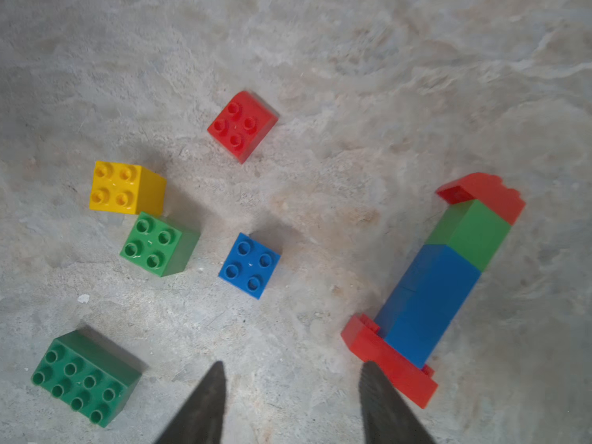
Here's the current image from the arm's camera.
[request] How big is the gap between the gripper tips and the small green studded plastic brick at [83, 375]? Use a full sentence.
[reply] The gap from the gripper tips to the small green studded plastic brick at [83, 375] is around 19.0cm.
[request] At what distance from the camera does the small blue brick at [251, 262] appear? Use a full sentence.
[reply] The estimated depth of the small blue brick at [251, 262] from the camera is 18.0cm.
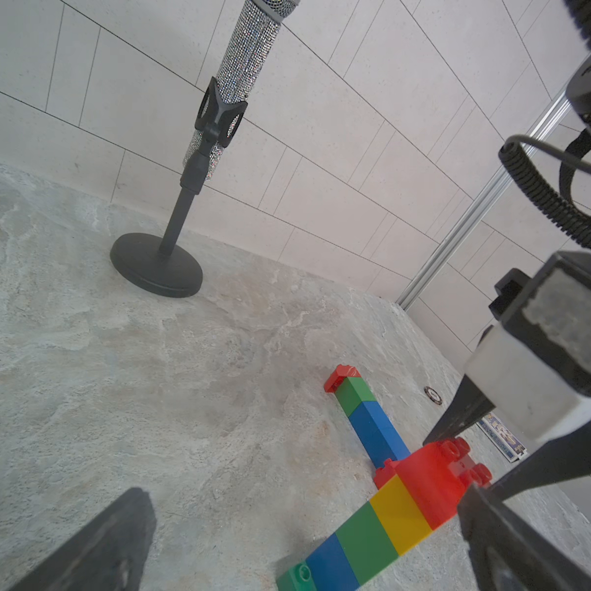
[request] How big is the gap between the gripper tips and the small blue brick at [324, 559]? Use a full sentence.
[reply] The gap from the gripper tips to the small blue brick at [324, 559] is around 17.8cm.
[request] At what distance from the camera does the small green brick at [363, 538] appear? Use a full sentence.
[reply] The estimated depth of the small green brick at [363, 538] from the camera is 21.4cm.
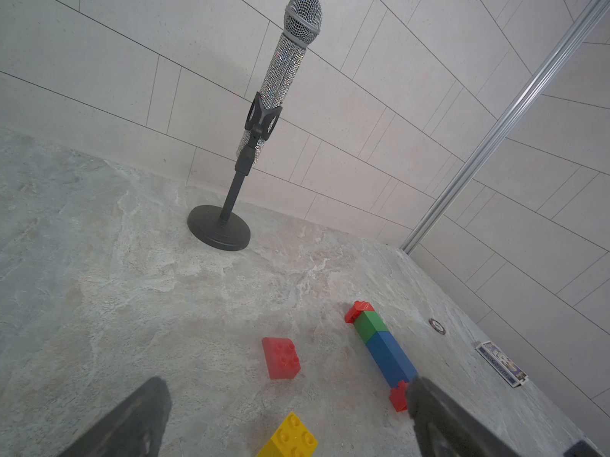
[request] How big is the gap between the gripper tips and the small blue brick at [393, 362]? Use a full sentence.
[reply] The gap from the gripper tips to the small blue brick at [393, 362] is around 32.2cm.
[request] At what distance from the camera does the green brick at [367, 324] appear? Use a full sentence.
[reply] The estimated depth of the green brick at [367, 324] from the camera is 40.5cm.
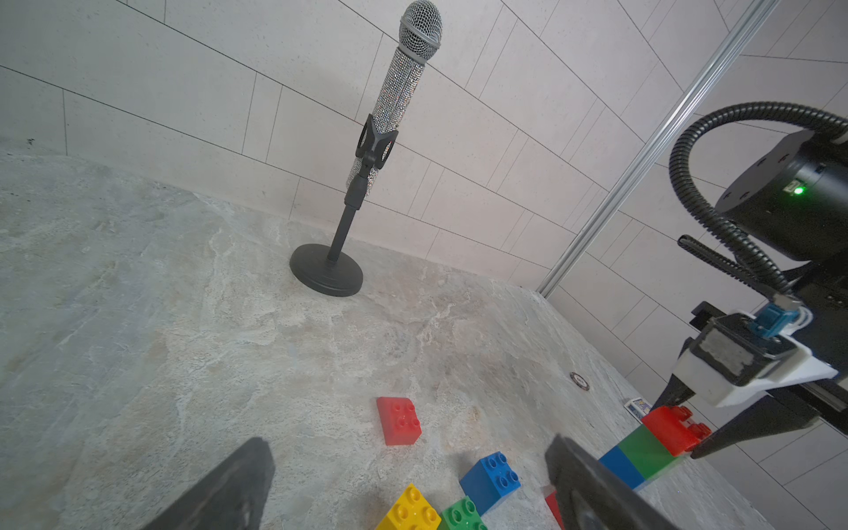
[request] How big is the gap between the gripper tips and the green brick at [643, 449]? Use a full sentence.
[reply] The gap from the gripper tips to the green brick at [643, 449] is around 33.1cm.
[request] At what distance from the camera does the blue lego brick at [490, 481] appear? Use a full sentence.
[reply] The estimated depth of the blue lego brick at [490, 481] from the camera is 25.4cm.
